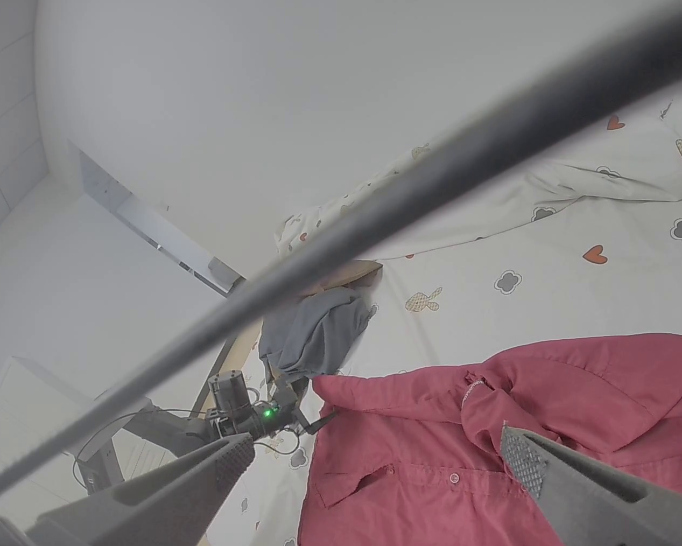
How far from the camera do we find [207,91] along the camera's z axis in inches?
45.57

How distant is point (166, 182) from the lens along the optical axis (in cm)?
180.3

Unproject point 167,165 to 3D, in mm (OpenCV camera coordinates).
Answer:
(-1150, -714, 1665)

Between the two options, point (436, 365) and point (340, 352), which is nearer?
point (436, 365)

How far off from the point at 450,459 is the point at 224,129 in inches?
61.67

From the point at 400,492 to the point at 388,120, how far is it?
3.572 feet

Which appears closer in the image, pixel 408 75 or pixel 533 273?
pixel 533 273

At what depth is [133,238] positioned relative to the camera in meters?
3.334

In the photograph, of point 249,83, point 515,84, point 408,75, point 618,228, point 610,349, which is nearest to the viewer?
point 610,349

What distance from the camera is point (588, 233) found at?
33.1 centimetres

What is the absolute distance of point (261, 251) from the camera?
195.3 centimetres

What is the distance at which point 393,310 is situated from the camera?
0.597m

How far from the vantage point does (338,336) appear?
61.5 cm

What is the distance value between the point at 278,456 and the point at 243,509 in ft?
0.609

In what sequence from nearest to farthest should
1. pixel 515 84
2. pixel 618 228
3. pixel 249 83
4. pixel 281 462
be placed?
pixel 618 228, pixel 281 462, pixel 515 84, pixel 249 83

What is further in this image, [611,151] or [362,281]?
[362,281]

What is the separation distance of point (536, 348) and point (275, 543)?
59.0 cm

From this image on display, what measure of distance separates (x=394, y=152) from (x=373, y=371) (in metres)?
0.861

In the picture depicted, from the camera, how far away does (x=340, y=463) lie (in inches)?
16.59

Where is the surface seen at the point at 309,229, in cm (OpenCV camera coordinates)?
(-14.3, -19.5, 125.0)

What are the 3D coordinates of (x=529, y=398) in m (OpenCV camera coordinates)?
(0.218, 0.144, 0.259)

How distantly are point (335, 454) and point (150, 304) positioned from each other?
11.989 feet

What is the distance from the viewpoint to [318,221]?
1205 mm
